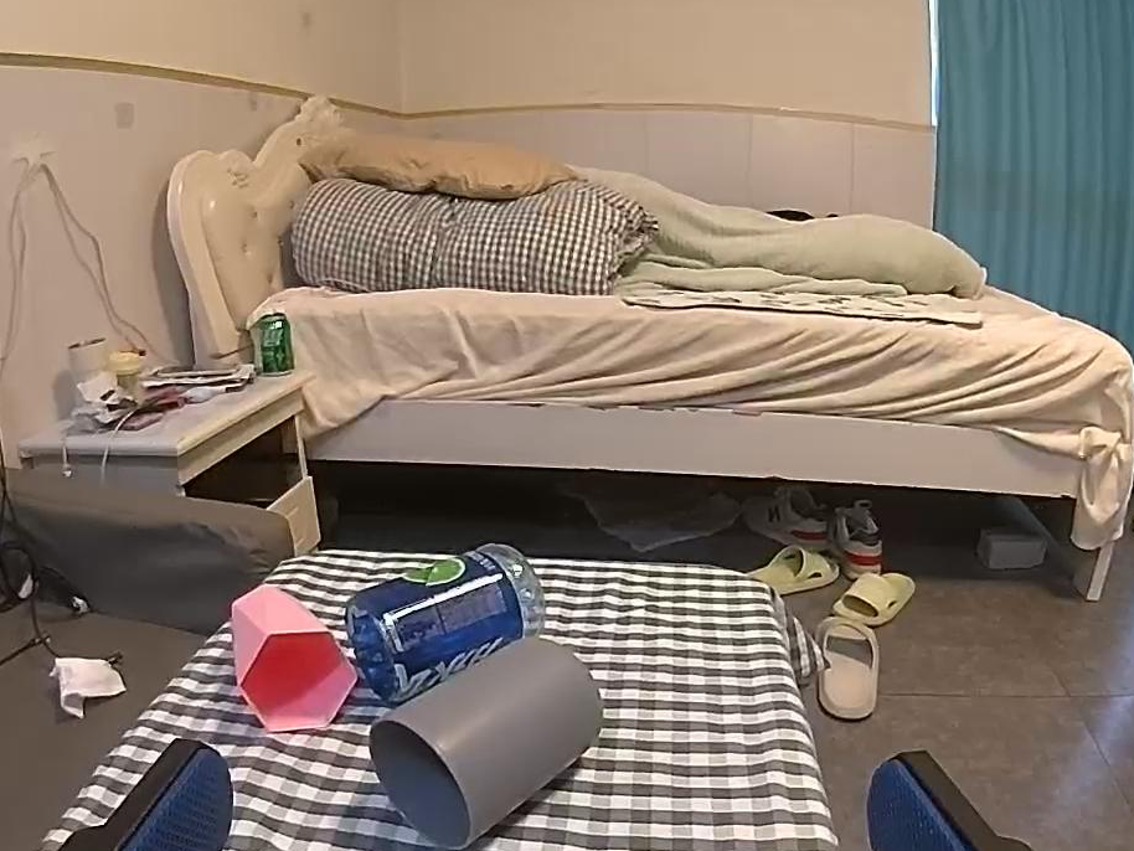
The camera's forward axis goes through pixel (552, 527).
Input: Camera-frame coordinates of the grey cup (x right, y down, z forward), in m?
Output: -0.034, 0.095, 0.325
Input: Measured from the camera, what are the coordinates of the blue plastic bottle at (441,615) along x right, y down, z forward? Please use m.
Output: -0.065, 0.052, 0.442
